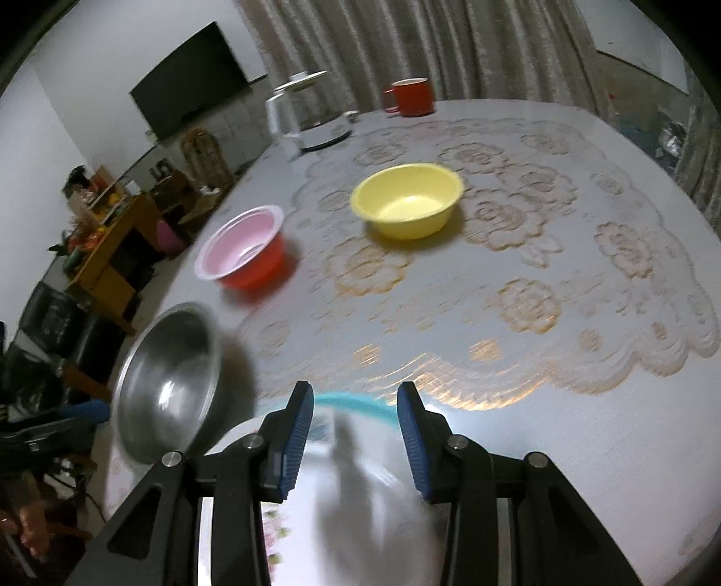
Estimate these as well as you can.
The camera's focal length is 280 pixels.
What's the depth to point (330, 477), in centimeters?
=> around 15.1 cm
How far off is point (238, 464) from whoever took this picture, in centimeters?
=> around 6.5 cm
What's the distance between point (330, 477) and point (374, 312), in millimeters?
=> around 141 mm
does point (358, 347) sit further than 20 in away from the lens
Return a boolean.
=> false
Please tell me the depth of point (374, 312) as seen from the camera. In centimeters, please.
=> around 24.1 cm
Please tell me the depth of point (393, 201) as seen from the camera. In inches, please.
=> around 12.4 in
